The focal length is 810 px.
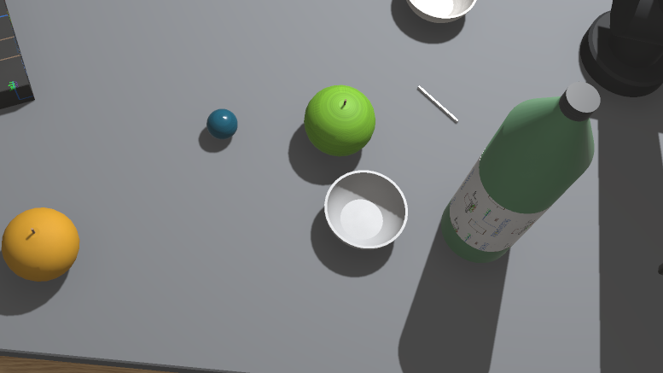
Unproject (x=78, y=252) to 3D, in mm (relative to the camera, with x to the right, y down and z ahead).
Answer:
(-269, 70, 859)

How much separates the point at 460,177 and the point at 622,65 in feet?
0.882

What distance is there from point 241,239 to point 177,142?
0.144 m

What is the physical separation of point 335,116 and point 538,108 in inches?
10.40

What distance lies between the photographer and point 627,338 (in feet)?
3.059

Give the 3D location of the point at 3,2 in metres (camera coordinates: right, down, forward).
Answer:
(-0.393, -0.221, 0.965)

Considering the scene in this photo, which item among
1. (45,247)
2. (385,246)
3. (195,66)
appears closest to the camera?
(45,247)

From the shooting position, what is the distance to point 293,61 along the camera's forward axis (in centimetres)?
102.5

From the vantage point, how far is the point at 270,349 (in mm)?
875

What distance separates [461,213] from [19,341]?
488 mm

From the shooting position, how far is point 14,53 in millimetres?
938

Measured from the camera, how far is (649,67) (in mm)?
1050

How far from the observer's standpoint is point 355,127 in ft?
3.014

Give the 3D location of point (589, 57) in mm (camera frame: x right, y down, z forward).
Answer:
(338, -169, 1059)

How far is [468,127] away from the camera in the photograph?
1.019 metres

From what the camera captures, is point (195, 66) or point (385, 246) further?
point (195, 66)

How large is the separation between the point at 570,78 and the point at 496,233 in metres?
0.317

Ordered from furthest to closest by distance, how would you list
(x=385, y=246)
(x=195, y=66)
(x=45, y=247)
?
(x=195, y=66) → (x=385, y=246) → (x=45, y=247)

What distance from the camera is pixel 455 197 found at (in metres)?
0.908

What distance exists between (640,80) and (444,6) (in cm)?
27.1

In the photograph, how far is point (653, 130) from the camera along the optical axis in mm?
1053

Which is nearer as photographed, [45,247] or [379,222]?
[45,247]
